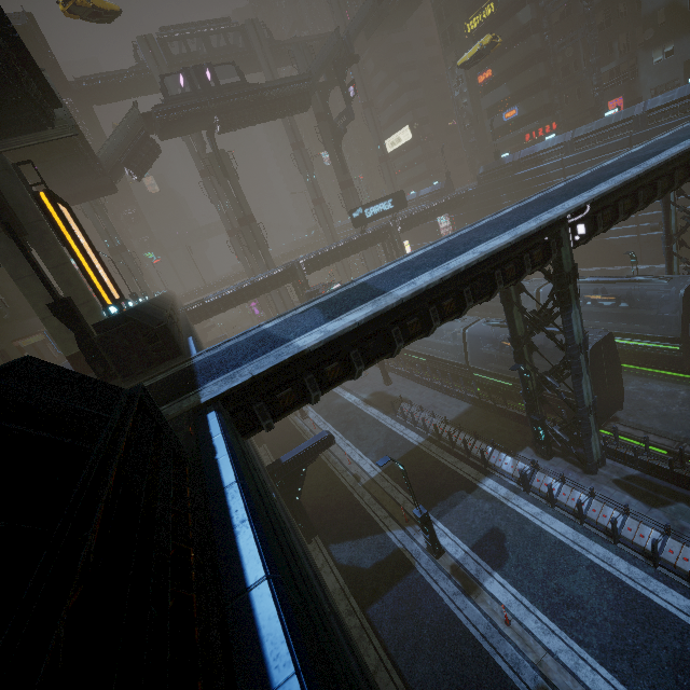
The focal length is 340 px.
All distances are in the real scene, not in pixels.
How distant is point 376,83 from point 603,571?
265 ft

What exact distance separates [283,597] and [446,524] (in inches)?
627

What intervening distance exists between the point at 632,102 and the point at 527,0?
1705 centimetres

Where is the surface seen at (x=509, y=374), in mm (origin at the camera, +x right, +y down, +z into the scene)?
(10246, 1848, 21500)

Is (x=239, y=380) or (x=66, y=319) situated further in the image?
(x=66, y=319)

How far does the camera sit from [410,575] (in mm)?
14594

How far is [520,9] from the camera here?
135 ft

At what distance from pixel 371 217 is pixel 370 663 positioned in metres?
36.9

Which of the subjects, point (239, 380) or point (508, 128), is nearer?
point (239, 380)

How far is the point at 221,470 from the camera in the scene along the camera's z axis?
4371mm

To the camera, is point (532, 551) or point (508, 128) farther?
point (508, 128)

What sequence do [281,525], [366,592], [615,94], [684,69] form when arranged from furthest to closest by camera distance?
[615,94]
[684,69]
[366,592]
[281,525]

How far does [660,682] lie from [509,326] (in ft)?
39.2

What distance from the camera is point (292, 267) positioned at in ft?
124

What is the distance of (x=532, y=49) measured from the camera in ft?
136

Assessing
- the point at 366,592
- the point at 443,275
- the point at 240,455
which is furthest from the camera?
the point at 366,592

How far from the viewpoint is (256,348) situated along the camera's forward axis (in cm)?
873

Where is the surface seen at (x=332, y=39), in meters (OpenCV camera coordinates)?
(-1.47, -36.27, 40.94)

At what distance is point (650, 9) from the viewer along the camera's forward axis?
1347 inches

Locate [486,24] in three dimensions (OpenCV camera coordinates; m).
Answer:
(18.39, -41.60, 44.75)

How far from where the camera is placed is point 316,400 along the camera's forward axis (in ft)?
29.1

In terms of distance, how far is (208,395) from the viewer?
668 cm

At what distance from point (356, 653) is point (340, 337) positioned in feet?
23.3
